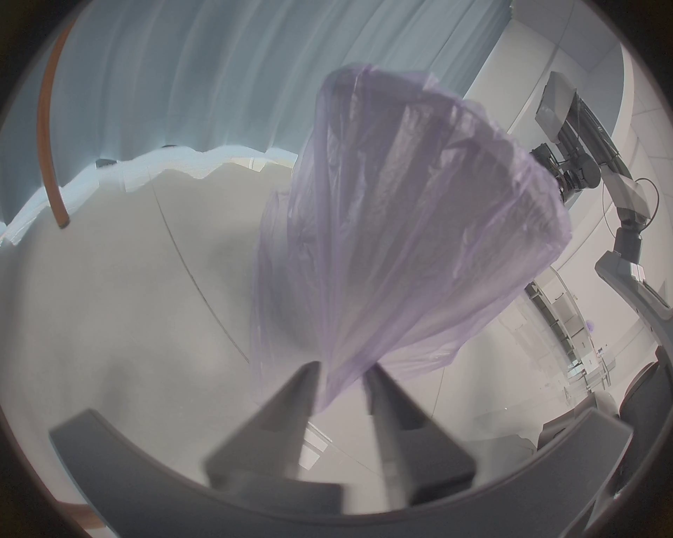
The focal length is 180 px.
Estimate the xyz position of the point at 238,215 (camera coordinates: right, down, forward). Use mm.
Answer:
(-189, -103, 320)

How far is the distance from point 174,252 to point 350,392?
306mm

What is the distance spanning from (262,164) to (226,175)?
7.31 inches

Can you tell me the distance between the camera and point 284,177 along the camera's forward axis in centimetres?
53.7

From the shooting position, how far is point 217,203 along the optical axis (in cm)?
31.5

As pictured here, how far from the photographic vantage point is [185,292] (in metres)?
0.184

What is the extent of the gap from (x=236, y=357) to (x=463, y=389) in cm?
37.8

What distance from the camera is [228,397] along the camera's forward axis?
5.45 inches

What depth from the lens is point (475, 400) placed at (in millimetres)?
246

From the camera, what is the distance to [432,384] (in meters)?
0.243

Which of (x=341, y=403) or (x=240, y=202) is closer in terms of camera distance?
(x=341, y=403)

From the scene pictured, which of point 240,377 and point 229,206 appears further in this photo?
point 229,206

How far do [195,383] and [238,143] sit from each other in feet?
2.195

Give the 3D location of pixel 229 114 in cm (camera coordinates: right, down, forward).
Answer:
(-31.1, -45.1, 38.0)

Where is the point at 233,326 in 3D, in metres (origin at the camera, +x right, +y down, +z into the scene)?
(-0.119, 0.067, 0.190)

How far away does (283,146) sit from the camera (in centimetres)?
62.4

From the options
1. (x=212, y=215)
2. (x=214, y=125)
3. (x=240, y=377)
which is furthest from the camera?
(x=214, y=125)

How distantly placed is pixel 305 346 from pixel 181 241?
0.241 metres

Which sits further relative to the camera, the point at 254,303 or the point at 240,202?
the point at 240,202

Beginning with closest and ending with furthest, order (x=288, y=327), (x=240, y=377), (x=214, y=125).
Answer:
1. (x=240, y=377)
2. (x=288, y=327)
3. (x=214, y=125)

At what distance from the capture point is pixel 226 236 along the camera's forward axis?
273 mm

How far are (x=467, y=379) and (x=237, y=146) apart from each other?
2.941 ft

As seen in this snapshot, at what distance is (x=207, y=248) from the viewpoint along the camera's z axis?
0.786 ft
